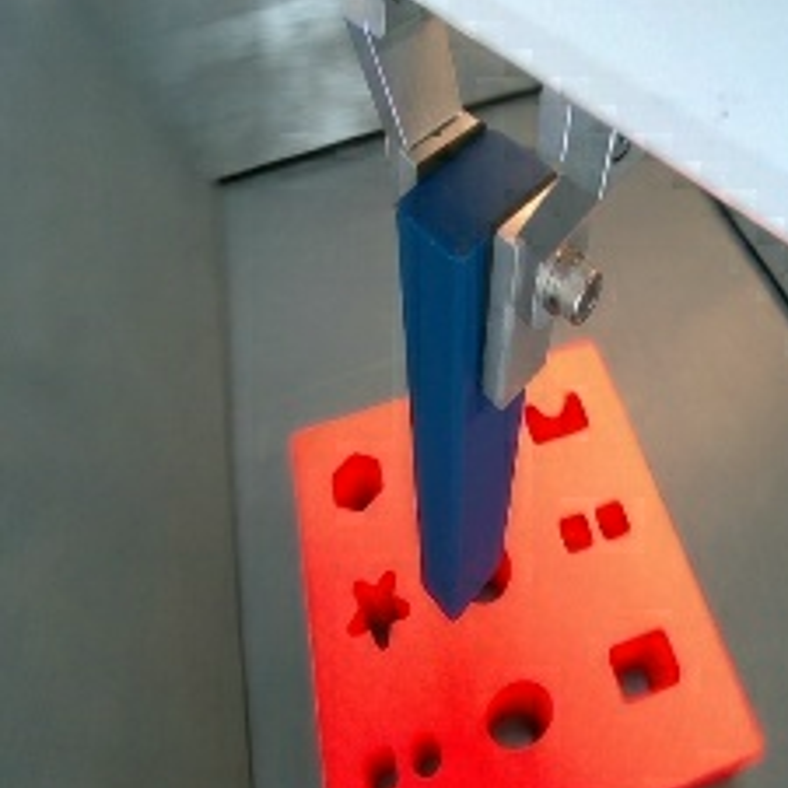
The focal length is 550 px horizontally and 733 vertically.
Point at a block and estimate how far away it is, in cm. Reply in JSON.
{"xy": [590, 681], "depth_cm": 30.6}
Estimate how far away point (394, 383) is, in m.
0.47
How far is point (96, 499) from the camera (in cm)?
34.2
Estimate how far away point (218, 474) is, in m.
0.42
